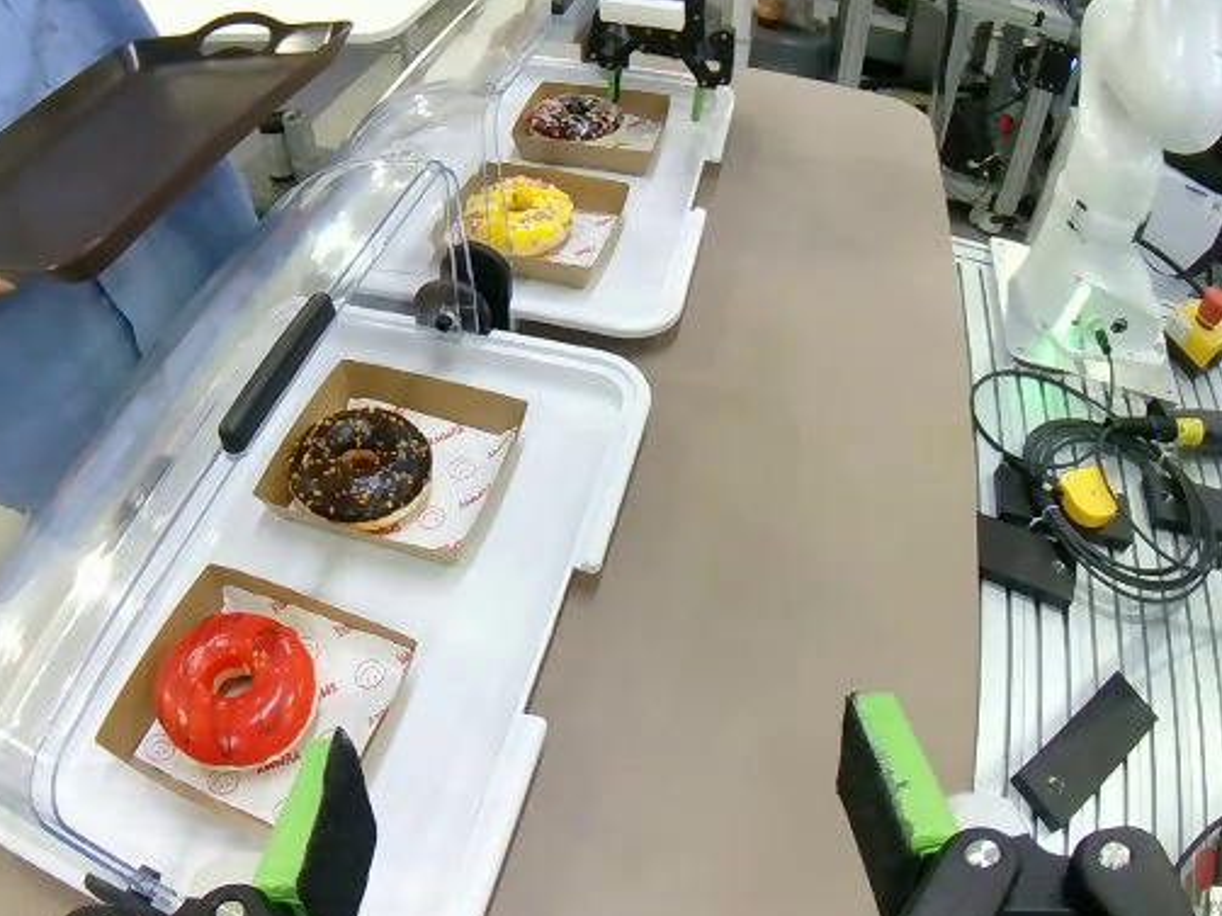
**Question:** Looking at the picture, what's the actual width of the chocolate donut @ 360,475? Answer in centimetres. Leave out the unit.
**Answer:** 9.0

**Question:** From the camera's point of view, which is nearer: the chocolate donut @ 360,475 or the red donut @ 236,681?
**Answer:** red donut

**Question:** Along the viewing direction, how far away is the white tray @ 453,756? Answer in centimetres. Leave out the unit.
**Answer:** 45.2

